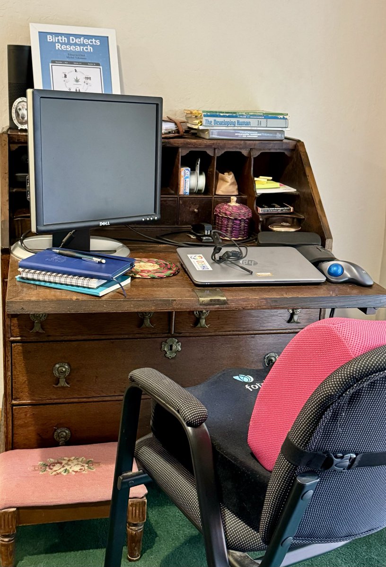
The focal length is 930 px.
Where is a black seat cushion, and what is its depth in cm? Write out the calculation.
Location: (224, 438)
Opposite edges: (208, 379), (253, 528)
Apparent size = √((253 - 208)² + (528 - 379)²) = 156 px
True size ≈ 29.8 cm
Depth = focal length · true size / apparent size = 930 · 29.8 / 156 = 177.7 cm
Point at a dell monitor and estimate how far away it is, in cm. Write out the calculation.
Location: (91, 166)
Opposite edges: (67, 246), (112, 94)
Apparent size = √((112 - 67)² + (246 - 94)²) = 159 px
True size ≈ 36.5 cm
Depth = focal length · true size / apparent size = 930 · 36.5 / 159 = 213.5 cm
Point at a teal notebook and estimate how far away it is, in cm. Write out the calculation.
Location: (84, 290)
Opposite edges: (18, 281), (129, 282)
Apparent size = √((129 - 18)² + (282 - 281)²) = 111 px
True size ≈ 23.8 cm
Depth = focal length · true size / apparent size = 930 · 23.8 / 111 = 199.4 cm
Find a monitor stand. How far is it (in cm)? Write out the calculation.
Location: (47, 243)
Opposite edges: (12, 245), (127, 247)
Apparent size = √((127 - 12)² + (247 - 245)²) = 115 px
True size ≈ 27.9 cm
Depth = focal length · true size / apparent size = 930 · 27.9 / 115 = 225.6 cm
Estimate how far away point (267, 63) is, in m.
2.62
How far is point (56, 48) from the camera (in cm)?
235.6
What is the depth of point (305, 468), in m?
1.49
